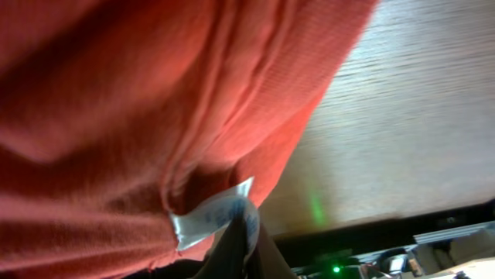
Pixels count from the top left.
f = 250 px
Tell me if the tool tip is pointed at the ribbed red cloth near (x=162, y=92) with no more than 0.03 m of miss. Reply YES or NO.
NO.

